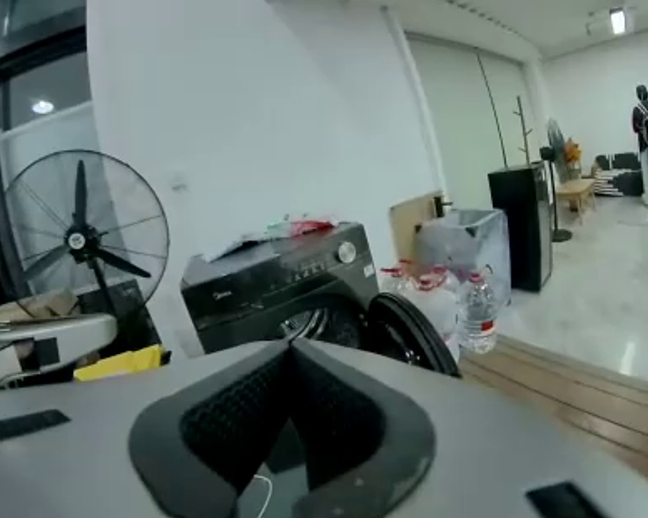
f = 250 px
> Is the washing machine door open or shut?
The washing machine door is open.
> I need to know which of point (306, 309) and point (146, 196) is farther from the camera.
Point (146, 196).
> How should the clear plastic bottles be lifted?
Grip them gently, without squeezing, and keep them upright.
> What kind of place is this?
An indoor room with white walls.
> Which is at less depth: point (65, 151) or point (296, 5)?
Point (65, 151).
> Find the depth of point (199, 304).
24.3 in.
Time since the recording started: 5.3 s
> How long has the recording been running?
5.3 s
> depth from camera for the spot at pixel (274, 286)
27.1 in.
